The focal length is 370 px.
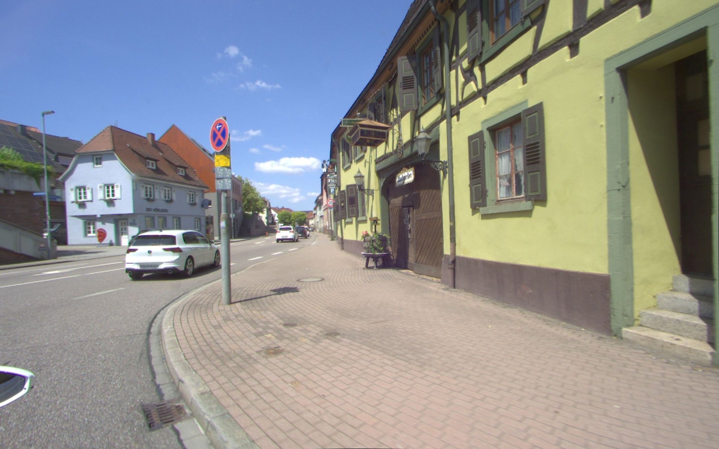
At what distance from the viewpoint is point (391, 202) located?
42.3 feet

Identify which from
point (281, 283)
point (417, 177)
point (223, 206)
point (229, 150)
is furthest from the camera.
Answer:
point (223, 206)

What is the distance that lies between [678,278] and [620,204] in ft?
3.80

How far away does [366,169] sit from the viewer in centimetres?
1439

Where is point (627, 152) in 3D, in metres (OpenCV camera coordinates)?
(3.13, -0.89, 4.30)

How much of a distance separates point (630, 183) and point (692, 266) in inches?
55.2

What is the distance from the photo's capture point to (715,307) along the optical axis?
3.90 meters

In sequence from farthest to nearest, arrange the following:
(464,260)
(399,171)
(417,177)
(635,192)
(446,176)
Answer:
(399,171)
(417,177)
(446,176)
(464,260)
(635,192)

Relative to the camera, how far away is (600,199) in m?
4.60

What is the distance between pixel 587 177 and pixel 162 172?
37.2 metres

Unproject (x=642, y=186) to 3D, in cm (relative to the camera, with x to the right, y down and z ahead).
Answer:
(340, -52, 442)

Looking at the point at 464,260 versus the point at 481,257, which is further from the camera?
the point at 464,260

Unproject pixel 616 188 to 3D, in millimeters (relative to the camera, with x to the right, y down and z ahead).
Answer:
(3072, -491, 4392)

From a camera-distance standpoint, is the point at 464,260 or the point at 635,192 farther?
the point at 464,260

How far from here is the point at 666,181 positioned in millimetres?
4498

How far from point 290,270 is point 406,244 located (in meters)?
3.99

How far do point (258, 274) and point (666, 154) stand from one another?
10143 mm

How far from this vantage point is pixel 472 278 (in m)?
7.45

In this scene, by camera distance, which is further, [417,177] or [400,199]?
[400,199]

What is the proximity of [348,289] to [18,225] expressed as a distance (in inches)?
982

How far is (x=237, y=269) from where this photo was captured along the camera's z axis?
513 inches

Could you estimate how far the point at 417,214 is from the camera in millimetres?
10739

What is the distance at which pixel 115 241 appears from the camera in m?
31.6
